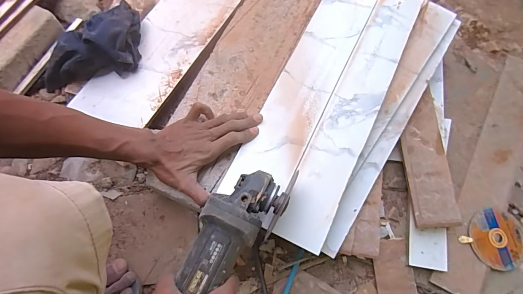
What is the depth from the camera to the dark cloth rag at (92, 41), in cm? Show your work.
Opposite edges: (49, 60), (140, 38)
Actual span across the line of sight ≈ 17.6 cm
Span in the image = √((140 - 49)² + (60 - 38)²) = 94 px
Focal length ≈ 320 px
Distance = focal length × actual span / span in the image = 320 × 17.6 / 94 = 59.9 cm
